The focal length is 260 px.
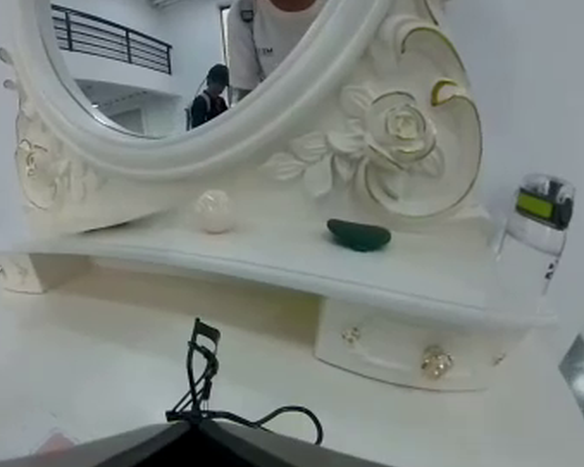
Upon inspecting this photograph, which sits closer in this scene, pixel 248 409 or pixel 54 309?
pixel 248 409

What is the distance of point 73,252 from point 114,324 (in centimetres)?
9.5

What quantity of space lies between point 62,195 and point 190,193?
243mm

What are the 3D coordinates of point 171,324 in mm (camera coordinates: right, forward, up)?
(-123, 238, -94)

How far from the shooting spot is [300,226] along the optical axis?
0.892 feet

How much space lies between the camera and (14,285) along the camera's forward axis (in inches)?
9.56

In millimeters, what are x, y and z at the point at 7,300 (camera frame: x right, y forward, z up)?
(-415, 226, -80)

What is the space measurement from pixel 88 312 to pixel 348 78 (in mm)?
375

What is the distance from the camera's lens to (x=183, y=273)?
0.331 meters

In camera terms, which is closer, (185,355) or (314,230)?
(185,355)

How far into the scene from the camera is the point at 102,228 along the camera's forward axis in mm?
246

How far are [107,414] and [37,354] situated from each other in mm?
128

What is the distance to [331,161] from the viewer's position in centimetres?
27.3

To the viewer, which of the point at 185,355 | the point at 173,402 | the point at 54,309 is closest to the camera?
the point at 173,402

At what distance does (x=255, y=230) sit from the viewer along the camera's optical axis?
256 mm

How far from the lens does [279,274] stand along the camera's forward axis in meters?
0.184

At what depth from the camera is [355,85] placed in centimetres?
24.6
